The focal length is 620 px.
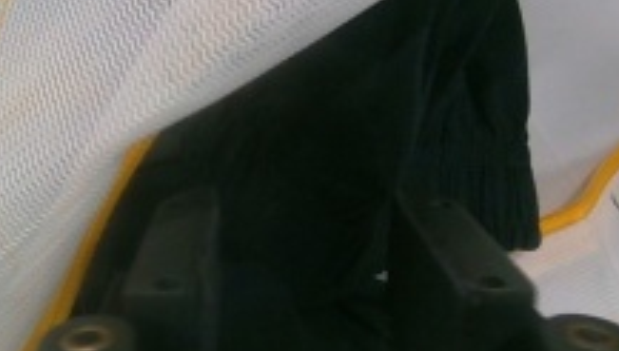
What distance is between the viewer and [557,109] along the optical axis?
0.670 ft

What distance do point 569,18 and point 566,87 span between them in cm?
2.5

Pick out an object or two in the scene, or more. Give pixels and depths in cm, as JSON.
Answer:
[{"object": "black ribbed cloth", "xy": [352, 286], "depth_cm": 12.8}]

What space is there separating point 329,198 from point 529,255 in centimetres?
8.6

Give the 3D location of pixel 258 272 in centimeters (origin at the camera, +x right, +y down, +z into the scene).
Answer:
(-1.0, 1.9, 12.2)

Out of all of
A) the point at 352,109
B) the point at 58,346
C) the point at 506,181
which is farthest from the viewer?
the point at 506,181

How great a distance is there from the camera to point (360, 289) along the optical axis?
12.8 cm

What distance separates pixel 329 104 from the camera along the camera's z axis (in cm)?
12.5

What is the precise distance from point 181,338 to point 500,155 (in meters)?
0.12

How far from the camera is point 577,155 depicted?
20.3 centimetres

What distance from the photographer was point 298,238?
124 mm

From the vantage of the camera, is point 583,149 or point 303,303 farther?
point 583,149

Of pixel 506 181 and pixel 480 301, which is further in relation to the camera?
pixel 506 181

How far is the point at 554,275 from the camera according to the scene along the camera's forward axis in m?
0.19

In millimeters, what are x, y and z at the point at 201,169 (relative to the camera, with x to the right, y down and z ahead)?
(-22, -1, 122)

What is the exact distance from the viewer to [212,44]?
8.4 centimetres

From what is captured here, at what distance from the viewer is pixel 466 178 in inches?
6.54
